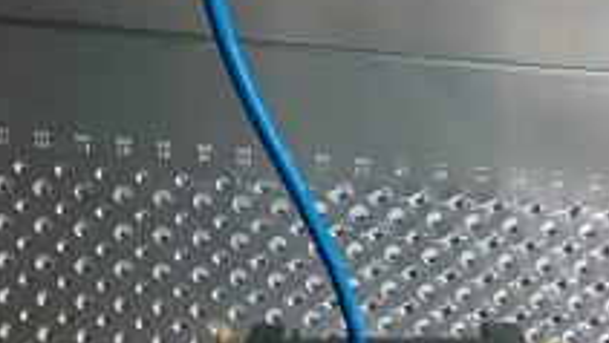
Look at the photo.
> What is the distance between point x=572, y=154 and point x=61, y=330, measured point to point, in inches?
11.1
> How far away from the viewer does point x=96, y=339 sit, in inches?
18.5
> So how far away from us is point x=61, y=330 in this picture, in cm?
46.9
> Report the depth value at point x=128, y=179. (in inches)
17.7
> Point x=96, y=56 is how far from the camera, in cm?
43.7
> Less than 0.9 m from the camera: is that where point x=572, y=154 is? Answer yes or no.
yes
